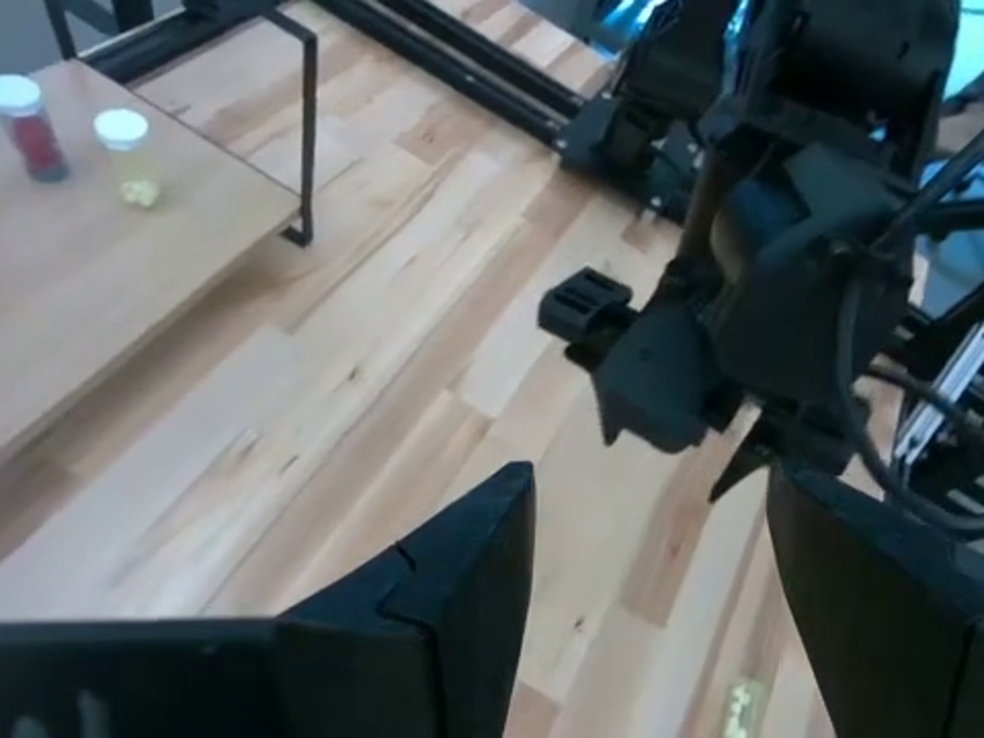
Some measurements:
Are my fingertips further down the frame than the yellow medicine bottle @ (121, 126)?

yes

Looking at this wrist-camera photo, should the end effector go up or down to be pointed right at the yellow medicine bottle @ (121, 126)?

up

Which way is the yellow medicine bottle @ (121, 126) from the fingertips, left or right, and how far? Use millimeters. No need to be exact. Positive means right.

-290

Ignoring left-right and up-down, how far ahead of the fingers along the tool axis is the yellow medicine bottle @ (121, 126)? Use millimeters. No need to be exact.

319

